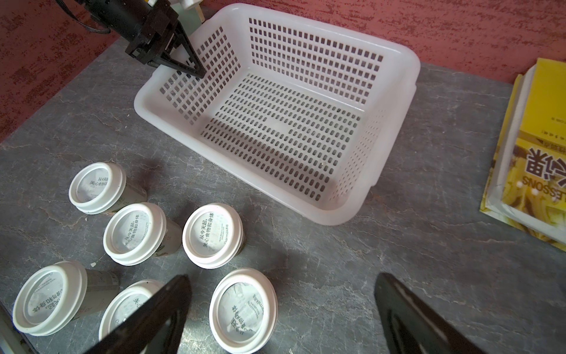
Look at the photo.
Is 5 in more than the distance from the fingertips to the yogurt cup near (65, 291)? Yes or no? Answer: No
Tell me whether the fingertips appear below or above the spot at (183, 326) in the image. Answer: The fingertips appear above the spot at (183, 326) in the image.
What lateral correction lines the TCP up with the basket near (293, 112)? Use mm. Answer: Close to 24 mm right.
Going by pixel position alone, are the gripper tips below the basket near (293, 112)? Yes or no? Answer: Yes.
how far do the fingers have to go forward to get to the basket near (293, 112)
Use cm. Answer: About 32.4 cm along the axis.
